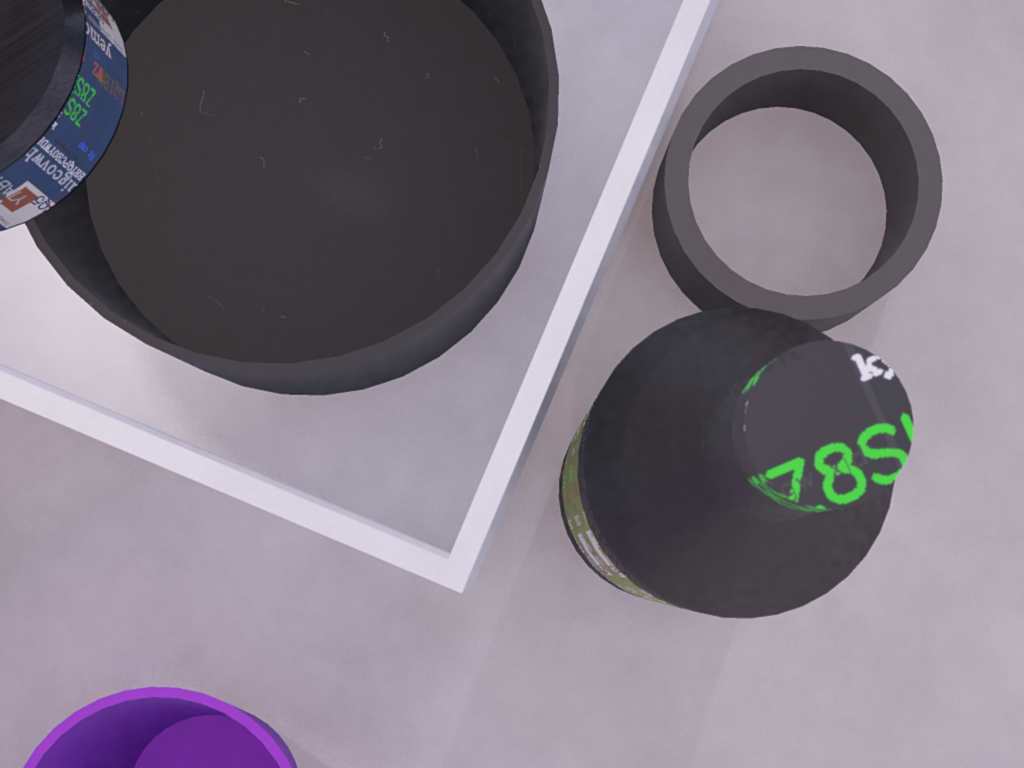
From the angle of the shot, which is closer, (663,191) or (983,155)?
(663,191)

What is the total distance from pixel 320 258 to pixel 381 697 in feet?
0.507

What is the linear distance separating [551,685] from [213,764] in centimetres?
11.9

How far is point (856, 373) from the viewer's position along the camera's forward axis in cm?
30.6

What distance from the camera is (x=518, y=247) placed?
0.543 m

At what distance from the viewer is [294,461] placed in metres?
0.602

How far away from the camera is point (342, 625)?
59.9cm

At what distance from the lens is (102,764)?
21.90 inches

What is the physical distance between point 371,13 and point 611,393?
252mm

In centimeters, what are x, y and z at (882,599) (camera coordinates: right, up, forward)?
(12.9, -7.5, 60.1)

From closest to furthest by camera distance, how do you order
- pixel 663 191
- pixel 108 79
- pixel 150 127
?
pixel 108 79 → pixel 663 191 → pixel 150 127

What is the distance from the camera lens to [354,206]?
23.90 inches

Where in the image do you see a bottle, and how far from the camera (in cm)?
[735,464], 32.9 cm

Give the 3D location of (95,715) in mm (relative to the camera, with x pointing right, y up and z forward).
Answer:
(-122, -97, 505)

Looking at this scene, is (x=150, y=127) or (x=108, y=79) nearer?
(x=108, y=79)

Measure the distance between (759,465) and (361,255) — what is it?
0.322 m

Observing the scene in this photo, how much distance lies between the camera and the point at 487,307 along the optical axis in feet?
1.931

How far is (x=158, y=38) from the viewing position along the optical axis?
613 millimetres
